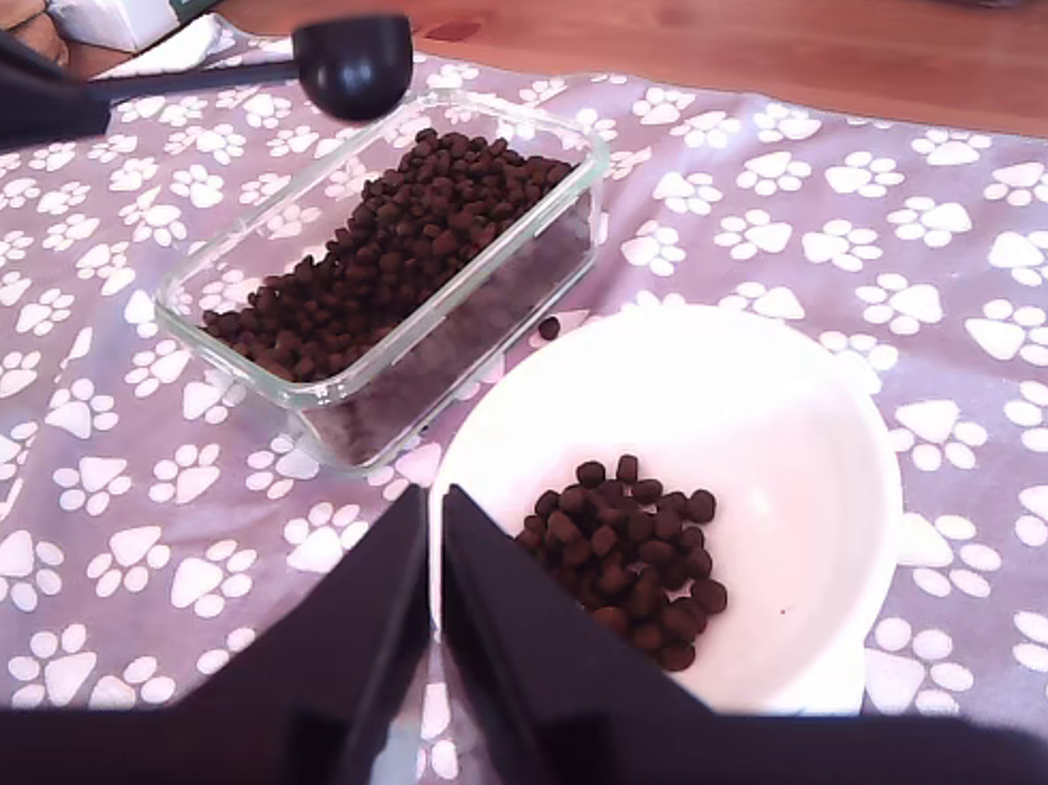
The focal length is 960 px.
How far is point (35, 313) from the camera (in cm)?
51.7
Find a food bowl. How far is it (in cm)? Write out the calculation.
Position in the image: (726, 401)
Edge pixels: (518, 367), (882, 600)
Apparent size = √((882 - 518)² + (600 - 367)²) = 432 px
Actual size ≈ 12.5 cm
Depth = focal length · actual size / apparent size = 960 · 12.5 / 432 = 27.8 cm
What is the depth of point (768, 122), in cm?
49.7
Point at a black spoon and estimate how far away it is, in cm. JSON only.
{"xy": [353, 60], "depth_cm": 35.0}
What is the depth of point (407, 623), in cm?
10.0
